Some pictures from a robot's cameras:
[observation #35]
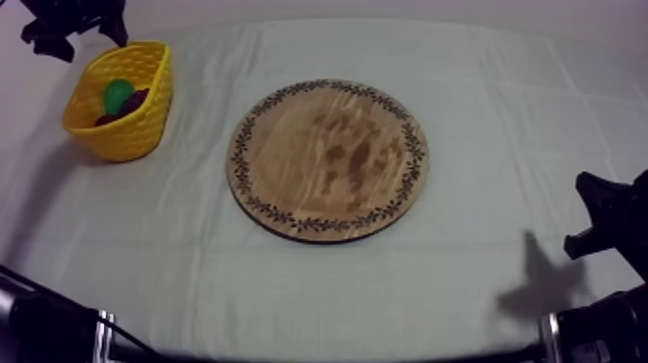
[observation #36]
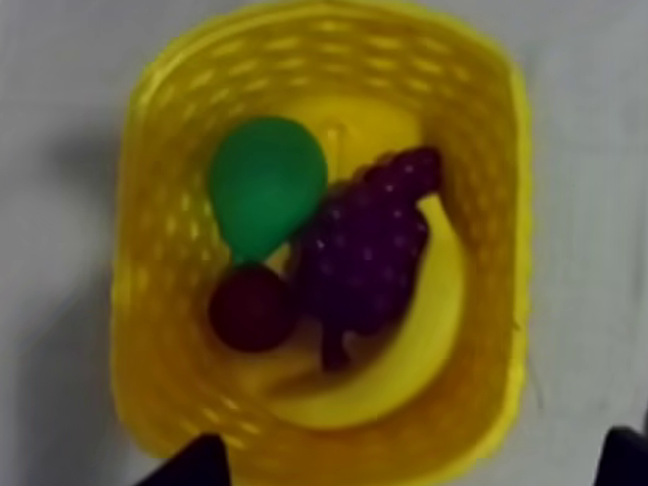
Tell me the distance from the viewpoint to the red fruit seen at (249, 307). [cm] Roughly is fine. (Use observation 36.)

Around 33 centimeters

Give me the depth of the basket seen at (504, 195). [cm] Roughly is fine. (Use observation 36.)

Around 26 centimeters

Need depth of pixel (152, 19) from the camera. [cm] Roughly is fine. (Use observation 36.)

Around 40 centimeters

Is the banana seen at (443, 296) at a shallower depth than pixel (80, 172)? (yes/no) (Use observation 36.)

Yes

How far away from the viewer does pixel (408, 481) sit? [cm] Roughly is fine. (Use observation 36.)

Around 25 centimeters

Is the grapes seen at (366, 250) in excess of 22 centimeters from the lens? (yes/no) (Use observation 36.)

Yes

